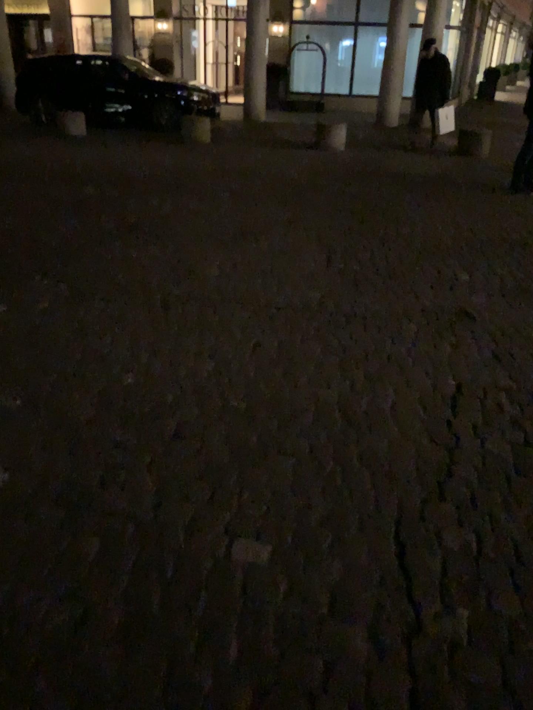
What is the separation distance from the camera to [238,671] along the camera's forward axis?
1.31 metres

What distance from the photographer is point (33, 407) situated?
88.4 inches

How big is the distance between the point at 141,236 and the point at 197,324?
175cm

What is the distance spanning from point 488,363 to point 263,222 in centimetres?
267

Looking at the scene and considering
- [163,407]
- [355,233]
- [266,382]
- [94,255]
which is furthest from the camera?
[355,233]

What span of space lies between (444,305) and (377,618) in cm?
232

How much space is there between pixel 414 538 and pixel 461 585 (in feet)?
0.61

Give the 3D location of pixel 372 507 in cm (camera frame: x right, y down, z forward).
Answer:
(33, 49, 182)

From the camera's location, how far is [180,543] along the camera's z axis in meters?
1.65

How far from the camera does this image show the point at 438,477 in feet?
6.48

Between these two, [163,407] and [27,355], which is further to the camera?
[27,355]

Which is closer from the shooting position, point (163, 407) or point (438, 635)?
point (438, 635)

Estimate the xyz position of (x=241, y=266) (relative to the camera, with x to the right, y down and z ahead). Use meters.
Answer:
(-0.16, -0.53, 3.90)

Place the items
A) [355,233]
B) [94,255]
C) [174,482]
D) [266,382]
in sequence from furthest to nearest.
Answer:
1. [355,233]
2. [94,255]
3. [266,382]
4. [174,482]

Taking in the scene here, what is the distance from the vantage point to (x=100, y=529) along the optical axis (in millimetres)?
1684

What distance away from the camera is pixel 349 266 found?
3.99 metres

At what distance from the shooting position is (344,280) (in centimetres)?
374

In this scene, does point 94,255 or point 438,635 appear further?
point 94,255

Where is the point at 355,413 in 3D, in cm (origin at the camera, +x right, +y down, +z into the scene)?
(35, 26, 231)

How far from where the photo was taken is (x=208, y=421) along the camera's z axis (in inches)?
87.0

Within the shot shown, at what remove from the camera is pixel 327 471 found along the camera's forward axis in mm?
1966

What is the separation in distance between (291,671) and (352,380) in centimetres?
140

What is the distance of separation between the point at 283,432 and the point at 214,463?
1.00 feet
